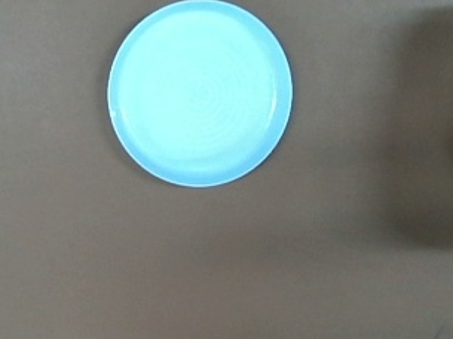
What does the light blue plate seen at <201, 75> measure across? Probably around 18.5 cm.
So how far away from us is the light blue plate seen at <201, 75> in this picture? It's roughly 58.8 cm from the lens.
